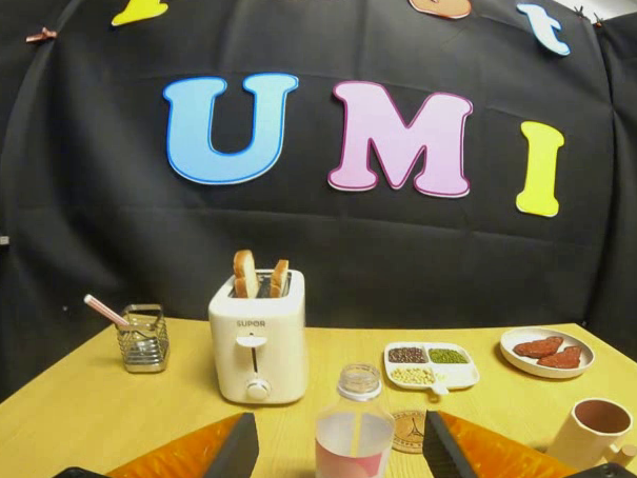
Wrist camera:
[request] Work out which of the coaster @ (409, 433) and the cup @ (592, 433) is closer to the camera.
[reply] Comparing the coaster @ (409, 433) with the cup @ (592, 433), the nearer to the camera is the cup.
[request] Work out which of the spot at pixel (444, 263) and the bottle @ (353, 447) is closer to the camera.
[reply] Comparing the spot at pixel (444, 263) with the bottle @ (353, 447), the nearer to the camera is the bottle @ (353, 447).
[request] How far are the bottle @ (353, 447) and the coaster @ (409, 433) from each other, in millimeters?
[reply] The straight-line distance between the bottle @ (353, 447) and the coaster @ (409, 433) is 203 millimeters.
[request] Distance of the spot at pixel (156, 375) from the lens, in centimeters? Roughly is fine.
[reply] The spot at pixel (156, 375) sits 46 centimeters from the camera.
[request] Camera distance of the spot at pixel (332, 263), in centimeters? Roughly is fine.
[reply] The depth of the spot at pixel (332, 263) is 78 centimeters.
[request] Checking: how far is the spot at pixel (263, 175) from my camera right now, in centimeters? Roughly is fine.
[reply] The spot at pixel (263, 175) sits 74 centimeters from the camera.
